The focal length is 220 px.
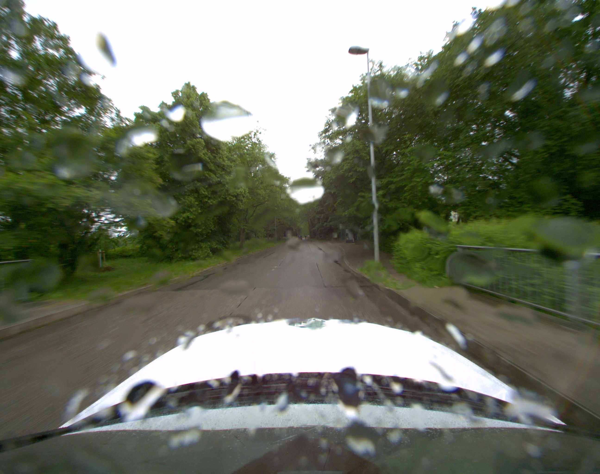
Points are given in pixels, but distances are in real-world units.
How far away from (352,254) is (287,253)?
6662 millimetres

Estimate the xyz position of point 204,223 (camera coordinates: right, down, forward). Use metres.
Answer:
(-7.44, -0.90, 16.79)

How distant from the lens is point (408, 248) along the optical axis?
7433 millimetres

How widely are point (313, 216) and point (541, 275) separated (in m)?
61.6

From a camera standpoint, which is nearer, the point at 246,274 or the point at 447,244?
the point at 447,244

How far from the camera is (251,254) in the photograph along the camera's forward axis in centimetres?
2044

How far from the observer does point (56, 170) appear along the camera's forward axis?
6772mm

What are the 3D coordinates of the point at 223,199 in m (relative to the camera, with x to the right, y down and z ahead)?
(-6.00, -2.67, 16.62)

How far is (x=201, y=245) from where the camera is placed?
1583 cm

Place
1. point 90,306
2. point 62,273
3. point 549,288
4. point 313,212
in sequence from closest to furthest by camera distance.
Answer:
1. point 549,288
2. point 90,306
3. point 62,273
4. point 313,212

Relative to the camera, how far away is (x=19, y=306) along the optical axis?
5324 mm

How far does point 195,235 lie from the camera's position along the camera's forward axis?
15.7 m

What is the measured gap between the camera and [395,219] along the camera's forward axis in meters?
11.3

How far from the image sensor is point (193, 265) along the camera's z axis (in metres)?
12.3

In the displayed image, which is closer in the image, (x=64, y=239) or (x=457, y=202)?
(x=64, y=239)

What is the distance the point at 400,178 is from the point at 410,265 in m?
5.27

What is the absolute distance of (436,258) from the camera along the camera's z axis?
6.09m

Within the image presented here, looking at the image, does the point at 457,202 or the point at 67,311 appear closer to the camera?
the point at 67,311

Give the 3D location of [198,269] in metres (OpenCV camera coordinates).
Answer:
(-5.28, 1.65, 11.22)

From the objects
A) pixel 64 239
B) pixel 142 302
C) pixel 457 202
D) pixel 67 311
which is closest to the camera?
pixel 67 311

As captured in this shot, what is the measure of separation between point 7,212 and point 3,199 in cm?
33

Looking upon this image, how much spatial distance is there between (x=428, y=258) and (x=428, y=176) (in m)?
5.67

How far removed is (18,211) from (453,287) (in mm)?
11396
